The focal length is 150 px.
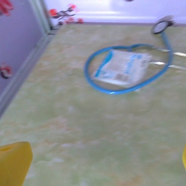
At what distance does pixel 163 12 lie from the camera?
1.393 feet

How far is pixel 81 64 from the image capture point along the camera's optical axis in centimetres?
37.6

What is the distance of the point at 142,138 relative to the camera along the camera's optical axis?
24.3cm

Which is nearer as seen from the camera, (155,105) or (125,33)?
(155,105)

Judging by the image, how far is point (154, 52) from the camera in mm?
366

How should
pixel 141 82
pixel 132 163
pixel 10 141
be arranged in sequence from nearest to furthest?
pixel 132 163
pixel 10 141
pixel 141 82

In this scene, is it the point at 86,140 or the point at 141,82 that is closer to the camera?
the point at 86,140

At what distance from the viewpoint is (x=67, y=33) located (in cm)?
47.1

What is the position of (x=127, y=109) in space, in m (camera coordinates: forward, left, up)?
(0.281, -0.064, -0.031)

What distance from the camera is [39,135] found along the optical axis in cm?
27.6

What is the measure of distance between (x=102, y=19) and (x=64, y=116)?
35.5 cm

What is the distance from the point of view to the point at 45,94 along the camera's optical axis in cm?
33.2

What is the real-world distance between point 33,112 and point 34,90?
0.189ft

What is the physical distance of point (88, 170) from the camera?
0.227 m

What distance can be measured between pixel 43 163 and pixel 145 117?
0.611 feet

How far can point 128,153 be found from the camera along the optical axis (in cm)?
23.3

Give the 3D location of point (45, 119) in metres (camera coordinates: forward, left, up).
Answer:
(0.294, 0.089, -0.050)

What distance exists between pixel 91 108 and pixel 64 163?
105mm

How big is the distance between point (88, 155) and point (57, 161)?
0.158 ft

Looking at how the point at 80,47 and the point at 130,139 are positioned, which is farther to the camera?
the point at 80,47

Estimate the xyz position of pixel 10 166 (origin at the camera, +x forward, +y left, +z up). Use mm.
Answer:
(78, 40, -36)

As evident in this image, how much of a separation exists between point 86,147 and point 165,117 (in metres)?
0.147

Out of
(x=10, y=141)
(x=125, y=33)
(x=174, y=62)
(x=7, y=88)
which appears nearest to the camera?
(x=10, y=141)
